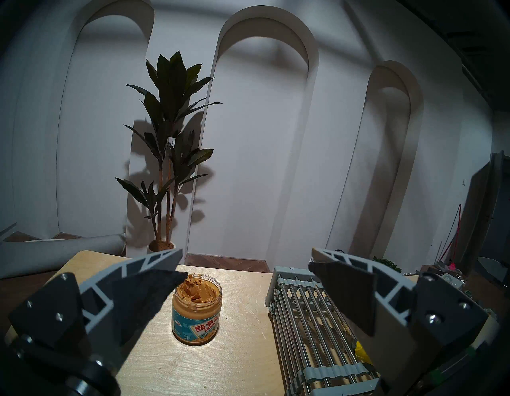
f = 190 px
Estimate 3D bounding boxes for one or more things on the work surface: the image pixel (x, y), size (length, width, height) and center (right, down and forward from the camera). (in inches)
- peanut butter jar: [197, 302]; [2.8, 2.7, 3.3]; [-3.5, 7.0, 11.3] in

